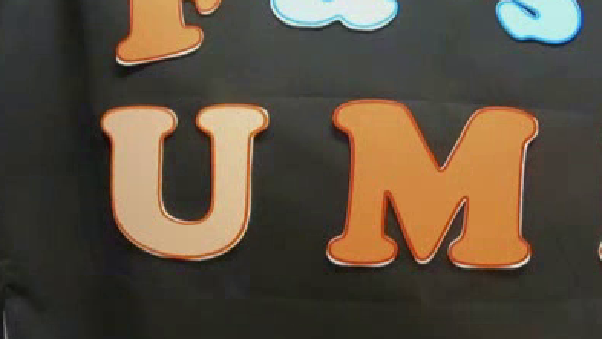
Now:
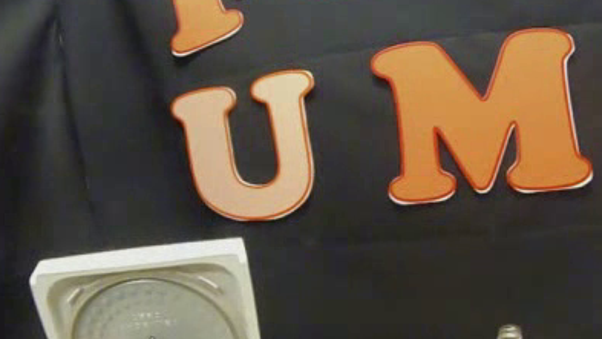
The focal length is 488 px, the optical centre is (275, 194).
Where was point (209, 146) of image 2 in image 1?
[136, 169]
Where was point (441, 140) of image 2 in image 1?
[391, 204]
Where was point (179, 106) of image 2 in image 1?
[111, 120]
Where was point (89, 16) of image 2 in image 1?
[31, 1]
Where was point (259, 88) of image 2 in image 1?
[206, 116]
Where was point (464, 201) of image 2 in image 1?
[402, 269]
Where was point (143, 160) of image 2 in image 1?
[55, 172]
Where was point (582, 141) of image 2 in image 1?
[526, 224]
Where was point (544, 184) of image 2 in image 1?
[482, 262]
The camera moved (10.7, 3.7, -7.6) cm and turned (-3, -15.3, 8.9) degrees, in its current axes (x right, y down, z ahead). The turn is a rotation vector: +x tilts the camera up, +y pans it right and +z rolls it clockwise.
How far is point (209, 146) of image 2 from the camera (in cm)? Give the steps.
In image 1: (136, 169)
Lens distortion: too large to triangulate
Depth by eye ~ 100.8 cm
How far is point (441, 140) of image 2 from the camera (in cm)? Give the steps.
In image 1: (391, 204)
Lens distortion: too large to triangulate
Depth by eye ~ 80.5 cm
